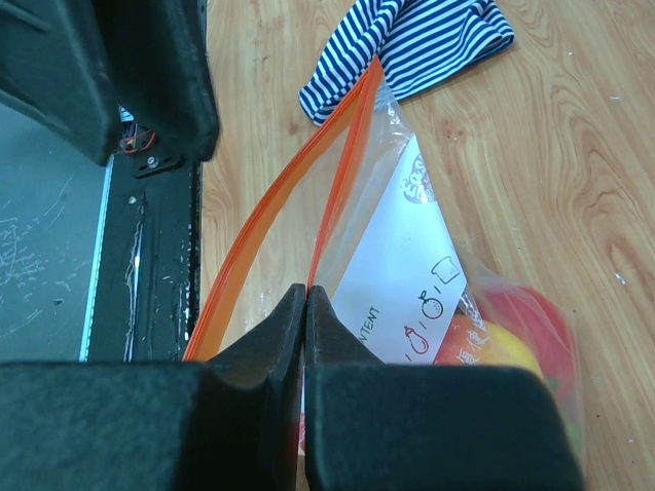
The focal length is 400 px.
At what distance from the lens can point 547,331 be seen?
239 millimetres

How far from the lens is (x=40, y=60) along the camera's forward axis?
10.3 centimetres

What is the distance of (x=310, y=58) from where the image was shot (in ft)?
1.57

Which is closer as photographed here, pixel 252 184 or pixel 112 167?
pixel 252 184

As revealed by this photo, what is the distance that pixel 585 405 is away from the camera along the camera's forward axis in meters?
0.27

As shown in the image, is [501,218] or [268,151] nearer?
[501,218]

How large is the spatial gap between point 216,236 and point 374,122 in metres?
0.28

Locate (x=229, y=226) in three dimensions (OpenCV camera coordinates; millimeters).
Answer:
(-102, -20, 417)

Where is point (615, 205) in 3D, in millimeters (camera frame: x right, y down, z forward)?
(226, -31, 312)

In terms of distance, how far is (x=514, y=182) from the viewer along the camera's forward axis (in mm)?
344

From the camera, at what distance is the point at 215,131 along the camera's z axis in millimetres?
117

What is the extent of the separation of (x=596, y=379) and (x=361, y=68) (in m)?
0.34

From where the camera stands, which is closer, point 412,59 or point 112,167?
point 412,59

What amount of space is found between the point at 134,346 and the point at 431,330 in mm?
332

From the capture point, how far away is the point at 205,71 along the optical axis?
11.9 centimetres

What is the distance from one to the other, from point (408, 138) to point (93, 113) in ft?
0.43

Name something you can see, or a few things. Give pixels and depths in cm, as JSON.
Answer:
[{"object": "white label", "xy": [405, 261], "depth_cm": 17.3}]

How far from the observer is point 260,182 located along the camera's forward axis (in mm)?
428
